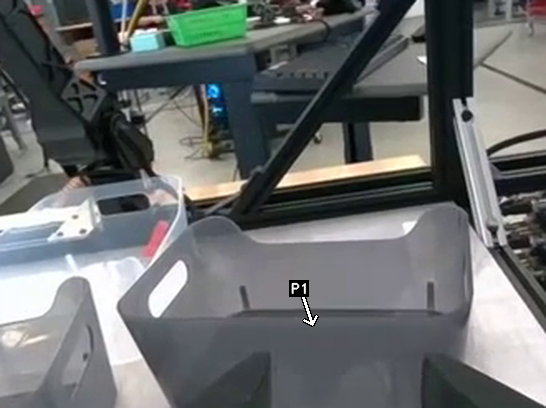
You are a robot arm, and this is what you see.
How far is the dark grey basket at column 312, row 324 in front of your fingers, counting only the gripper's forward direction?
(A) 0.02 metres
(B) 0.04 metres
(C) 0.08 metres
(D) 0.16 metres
(D)
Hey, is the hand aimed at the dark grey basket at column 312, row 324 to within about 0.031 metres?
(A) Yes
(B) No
(B)
